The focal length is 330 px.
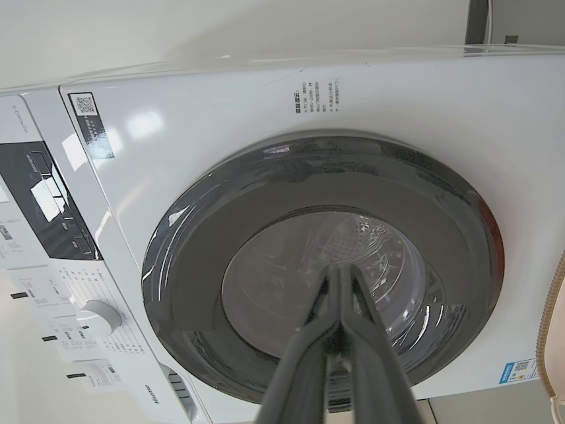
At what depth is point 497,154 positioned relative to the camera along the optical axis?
0.384 meters

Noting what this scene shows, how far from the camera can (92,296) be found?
522 millimetres

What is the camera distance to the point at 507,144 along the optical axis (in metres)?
0.379

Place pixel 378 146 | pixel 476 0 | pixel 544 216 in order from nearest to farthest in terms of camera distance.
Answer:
pixel 378 146 < pixel 544 216 < pixel 476 0

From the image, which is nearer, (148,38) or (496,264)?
(496,264)

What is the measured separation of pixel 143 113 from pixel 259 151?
141 millimetres

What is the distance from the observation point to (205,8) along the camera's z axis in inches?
33.18

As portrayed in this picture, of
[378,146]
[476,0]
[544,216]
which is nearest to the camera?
[378,146]

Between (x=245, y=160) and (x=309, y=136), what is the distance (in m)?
0.072

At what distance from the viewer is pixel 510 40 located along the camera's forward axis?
712 millimetres

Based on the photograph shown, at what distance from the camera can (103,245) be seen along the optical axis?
18.80 inches

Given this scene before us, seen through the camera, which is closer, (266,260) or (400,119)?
(400,119)

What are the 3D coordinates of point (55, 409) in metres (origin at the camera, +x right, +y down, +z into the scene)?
(-0.974, 0.851, 1.451)

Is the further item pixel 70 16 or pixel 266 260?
pixel 70 16

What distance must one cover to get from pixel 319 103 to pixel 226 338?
370mm

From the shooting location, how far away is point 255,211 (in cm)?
39.4

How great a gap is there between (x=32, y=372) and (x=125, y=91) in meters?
1.455

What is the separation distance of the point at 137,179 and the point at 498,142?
447 mm

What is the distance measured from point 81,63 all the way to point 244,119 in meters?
0.731

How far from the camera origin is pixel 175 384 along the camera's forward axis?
1.958 feet

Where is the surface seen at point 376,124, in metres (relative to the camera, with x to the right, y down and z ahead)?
(0.110, -0.103, 0.380)

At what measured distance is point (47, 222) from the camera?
18.65 inches

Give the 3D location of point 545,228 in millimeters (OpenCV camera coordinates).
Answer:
(383, 20, 418)
